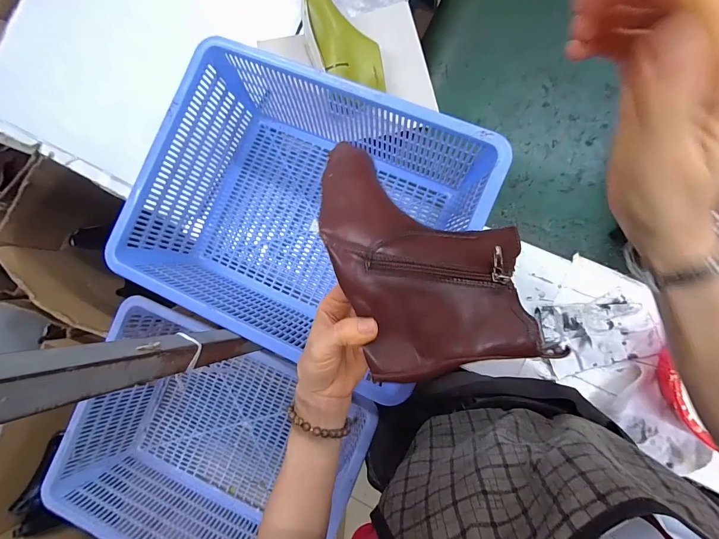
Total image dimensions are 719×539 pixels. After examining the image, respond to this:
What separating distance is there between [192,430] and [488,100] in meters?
0.877

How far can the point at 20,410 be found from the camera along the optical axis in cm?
19.1

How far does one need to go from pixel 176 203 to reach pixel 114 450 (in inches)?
19.64

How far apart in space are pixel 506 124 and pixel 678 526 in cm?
62.0

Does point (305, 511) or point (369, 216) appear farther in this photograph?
point (305, 511)

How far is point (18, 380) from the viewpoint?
0.187 meters

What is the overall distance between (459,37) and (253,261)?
1.915 feet

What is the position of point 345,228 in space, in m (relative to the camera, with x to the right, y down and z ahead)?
(-0.012, -0.035, 0.290)

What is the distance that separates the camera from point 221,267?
609 millimetres

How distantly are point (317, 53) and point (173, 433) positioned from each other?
0.784 meters

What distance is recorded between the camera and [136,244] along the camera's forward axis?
506 millimetres

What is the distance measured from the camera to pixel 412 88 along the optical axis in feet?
2.041

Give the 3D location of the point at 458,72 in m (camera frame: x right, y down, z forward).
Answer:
(0.191, -0.379, 0.643)

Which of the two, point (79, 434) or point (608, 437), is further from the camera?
point (79, 434)

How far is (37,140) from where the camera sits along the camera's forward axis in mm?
673

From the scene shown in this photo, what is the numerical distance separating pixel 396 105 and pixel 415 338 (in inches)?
12.84

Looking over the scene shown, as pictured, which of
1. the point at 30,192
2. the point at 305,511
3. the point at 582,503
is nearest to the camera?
the point at 582,503

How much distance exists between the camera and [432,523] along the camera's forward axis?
21.8 cm

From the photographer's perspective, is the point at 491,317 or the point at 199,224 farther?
the point at 199,224

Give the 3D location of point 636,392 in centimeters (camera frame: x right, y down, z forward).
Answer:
(41.6, 18.5, 50.3)

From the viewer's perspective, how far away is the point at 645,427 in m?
0.502

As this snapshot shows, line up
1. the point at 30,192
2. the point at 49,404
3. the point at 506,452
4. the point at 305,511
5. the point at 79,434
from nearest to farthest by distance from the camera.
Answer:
the point at 49,404 < the point at 506,452 < the point at 305,511 < the point at 79,434 < the point at 30,192

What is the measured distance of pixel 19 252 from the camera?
1007 millimetres
